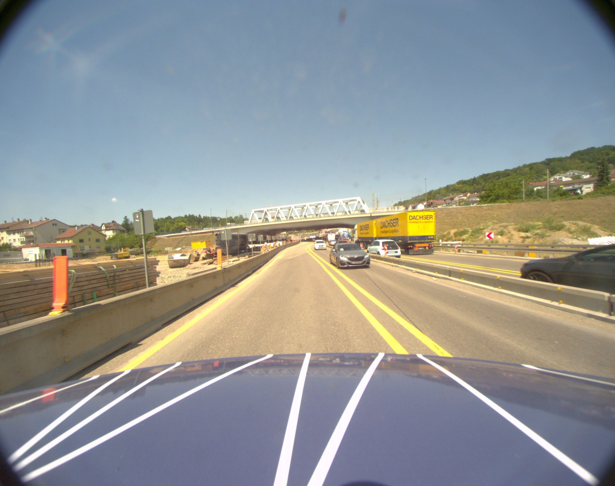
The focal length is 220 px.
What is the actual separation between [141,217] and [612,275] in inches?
346

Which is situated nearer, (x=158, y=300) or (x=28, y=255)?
(x=158, y=300)

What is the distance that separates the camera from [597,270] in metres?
4.34

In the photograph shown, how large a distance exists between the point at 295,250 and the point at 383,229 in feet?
49.2

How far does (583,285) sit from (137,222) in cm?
952

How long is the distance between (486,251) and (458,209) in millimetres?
40800

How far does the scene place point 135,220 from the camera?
4677 millimetres

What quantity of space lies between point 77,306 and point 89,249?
103079 mm

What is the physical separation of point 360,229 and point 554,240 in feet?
73.8

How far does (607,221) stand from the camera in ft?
119

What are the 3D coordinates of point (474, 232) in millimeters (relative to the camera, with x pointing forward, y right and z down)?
(32209, 24694, -1866)

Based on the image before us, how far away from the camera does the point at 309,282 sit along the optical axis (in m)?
9.15

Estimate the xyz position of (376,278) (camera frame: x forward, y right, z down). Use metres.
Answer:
(9.25, 2.90, 1.42)

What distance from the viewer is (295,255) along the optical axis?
25610 mm

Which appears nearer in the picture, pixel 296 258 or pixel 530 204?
pixel 296 258

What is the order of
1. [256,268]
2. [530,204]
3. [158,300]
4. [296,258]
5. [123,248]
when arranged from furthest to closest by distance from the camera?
[123,248] > [530,204] > [296,258] > [256,268] > [158,300]

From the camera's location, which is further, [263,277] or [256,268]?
[256,268]

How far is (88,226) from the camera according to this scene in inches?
3083

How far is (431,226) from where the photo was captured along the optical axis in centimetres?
1860

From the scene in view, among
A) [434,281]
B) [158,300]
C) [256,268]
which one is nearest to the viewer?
[158,300]

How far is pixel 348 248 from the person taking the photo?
15.1m

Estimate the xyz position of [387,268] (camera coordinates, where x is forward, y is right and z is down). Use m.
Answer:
(11.96, 4.37, 1.30)

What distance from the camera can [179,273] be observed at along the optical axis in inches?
670
